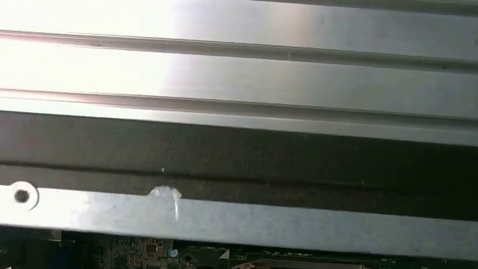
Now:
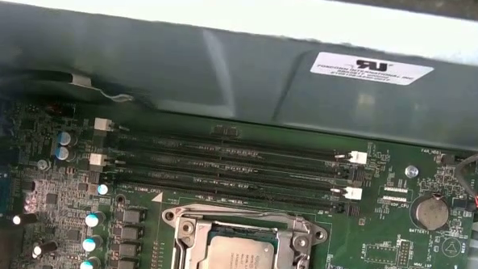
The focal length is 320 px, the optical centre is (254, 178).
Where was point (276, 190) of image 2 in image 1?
hidden
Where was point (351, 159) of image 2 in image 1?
hidden
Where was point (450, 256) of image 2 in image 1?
out of view
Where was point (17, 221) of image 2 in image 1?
out of view
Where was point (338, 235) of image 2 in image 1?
out of view
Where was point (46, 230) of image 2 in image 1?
out of view
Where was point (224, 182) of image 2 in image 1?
hidden
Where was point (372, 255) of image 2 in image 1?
out of view
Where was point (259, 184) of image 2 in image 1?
hidden
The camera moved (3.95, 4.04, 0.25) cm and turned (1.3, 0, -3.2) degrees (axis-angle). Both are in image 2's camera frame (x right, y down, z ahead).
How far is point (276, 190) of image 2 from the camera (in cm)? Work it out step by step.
In image 1: hidden, so can't triangulate
Depth by eye ≈ 20.0 cm
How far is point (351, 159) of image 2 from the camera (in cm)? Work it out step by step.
In image 1: hidden, so can't triangulate
Depth by eye ≈ 18.6 cm
